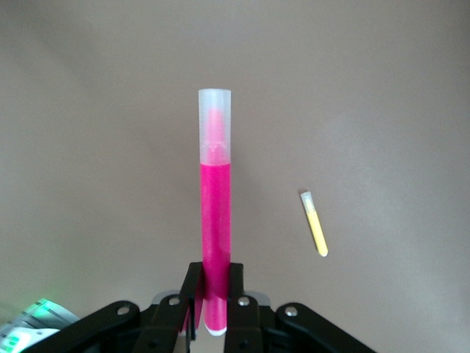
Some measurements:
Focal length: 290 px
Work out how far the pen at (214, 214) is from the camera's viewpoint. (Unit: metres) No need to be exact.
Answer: 0.13 metres.
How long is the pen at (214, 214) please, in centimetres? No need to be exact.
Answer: 13 centimetres.
